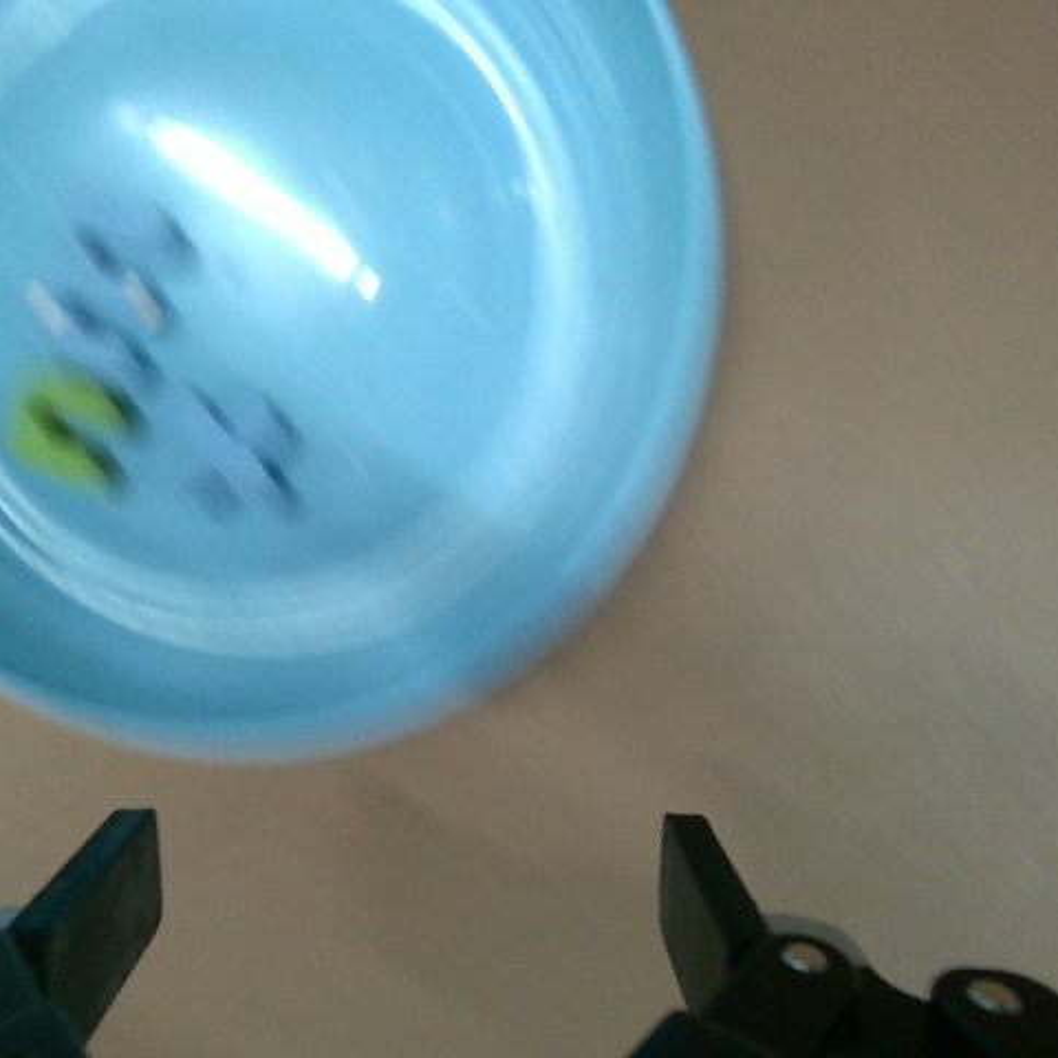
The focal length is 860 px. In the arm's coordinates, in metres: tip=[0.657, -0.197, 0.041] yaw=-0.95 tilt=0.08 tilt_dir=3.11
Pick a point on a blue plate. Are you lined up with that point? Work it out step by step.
Blue plate: pixel (232, 358)
Spot straight below the gripper: (430, 763)
Offset right in the image ≈ -0.041 m
Offset up in the image ≈ 0.098 m
Image right, in the arm's axes = (cos(yaw), sin(yaw)) = (cos(-0.95), sin(-0.95)) = (0.582, -0.813)
Image up, in the arm's axes = (-sin(yaw), cos(yaw)) = (0.813, 0.582)
Move = offset right * image right + offset up * image up = -0.041 * (0.582, -0.813) + 0.098 * (0.813, 0.582) = (0.056, 0.090) m
Goal = tip + move = (0.657, -0.197) + (0.056, 0.090) = (0.713, -0.107) m
Distance to move = sqrt(0.056^2 + 0.090^2) = 0.106 m
Lined up (within 0.02 m)? 0.106 >= 0.02, so no
